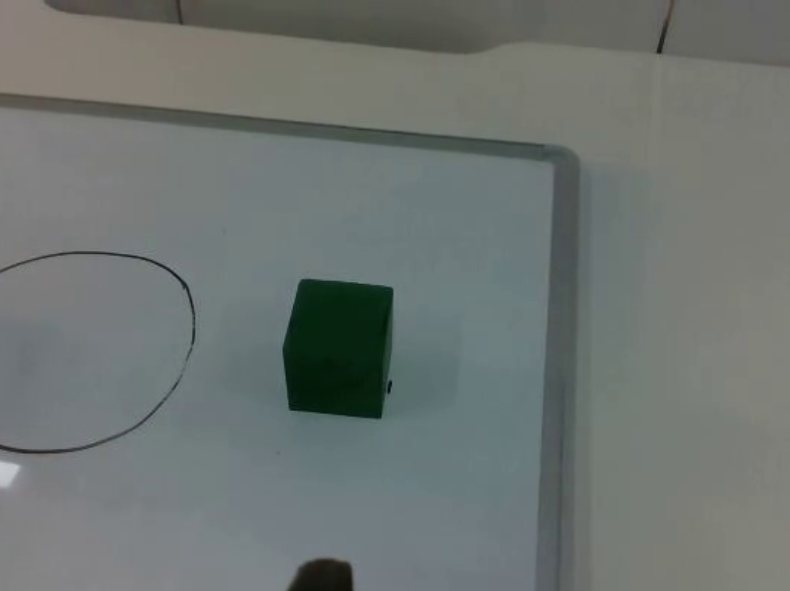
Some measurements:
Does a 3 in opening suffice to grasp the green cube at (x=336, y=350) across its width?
yep
